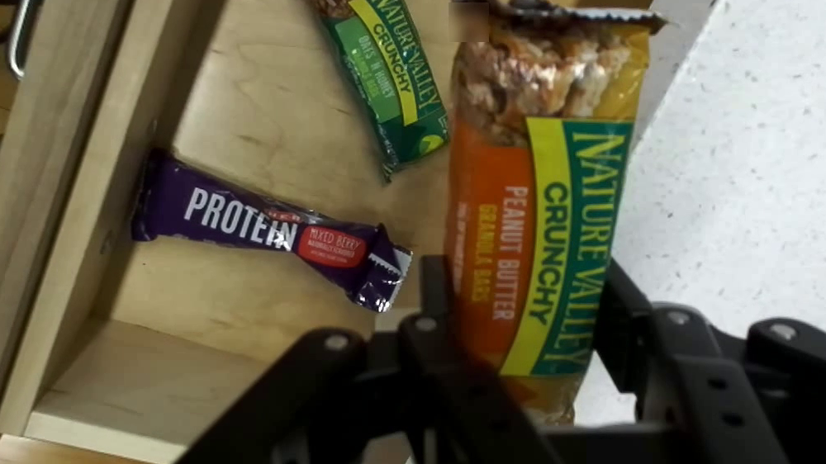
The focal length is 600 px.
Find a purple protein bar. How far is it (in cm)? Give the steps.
Position in the image: (193, 206)
Edge pixels: (140, 192), (403, 281)
Apparent size = sqrt((403 - 140)^2 + (281 - 192)^2) = 278 px
Physical size: about 14.5 cm
Distance = focal length * physical size / apparent size = 600 * 14.5 / 278 = 31.3 cm
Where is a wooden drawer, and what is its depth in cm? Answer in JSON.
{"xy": [113, 334], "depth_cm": 33.1}
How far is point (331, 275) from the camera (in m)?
0.332
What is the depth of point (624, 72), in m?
0.122
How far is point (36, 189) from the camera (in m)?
0.210
